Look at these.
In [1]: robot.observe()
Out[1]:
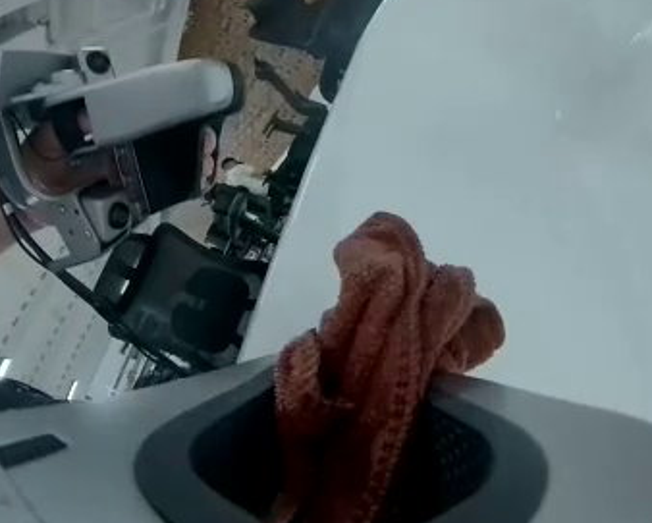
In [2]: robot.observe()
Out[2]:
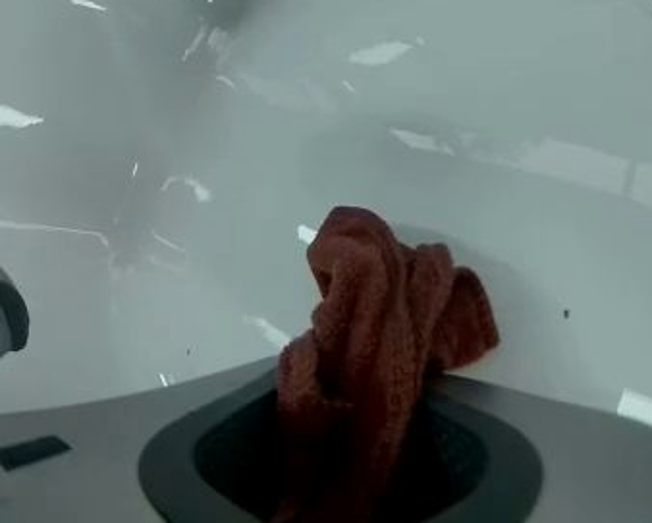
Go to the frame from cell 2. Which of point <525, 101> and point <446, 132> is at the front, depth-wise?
point <525, 101>

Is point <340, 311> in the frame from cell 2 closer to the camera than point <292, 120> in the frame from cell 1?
yes

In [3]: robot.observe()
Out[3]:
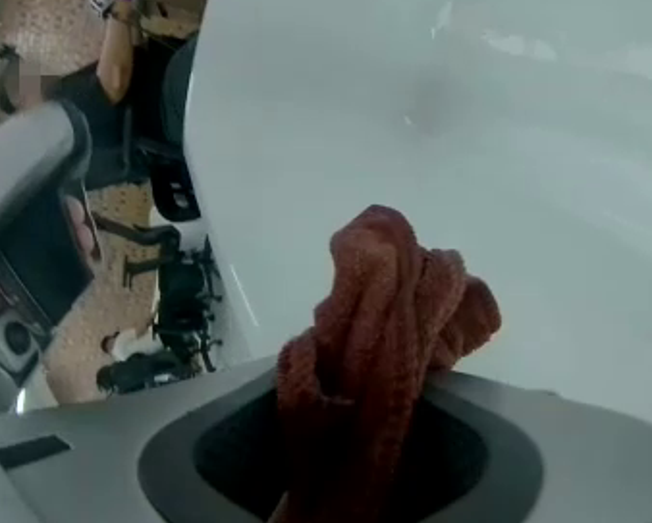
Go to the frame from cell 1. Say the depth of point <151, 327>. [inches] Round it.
~41 inches

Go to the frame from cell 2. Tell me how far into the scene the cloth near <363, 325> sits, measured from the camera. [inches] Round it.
~3 inches

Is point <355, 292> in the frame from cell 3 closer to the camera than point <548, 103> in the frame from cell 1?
yes

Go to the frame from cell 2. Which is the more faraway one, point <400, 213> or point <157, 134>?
point <157, 134>

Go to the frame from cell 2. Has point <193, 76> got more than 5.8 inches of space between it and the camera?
yes

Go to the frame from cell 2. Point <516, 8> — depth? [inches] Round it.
~4 inches

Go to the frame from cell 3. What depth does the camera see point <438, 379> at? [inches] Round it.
~3 inches

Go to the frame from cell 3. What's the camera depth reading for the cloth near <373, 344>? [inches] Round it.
~3 inches

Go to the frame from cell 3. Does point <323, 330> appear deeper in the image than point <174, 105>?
no

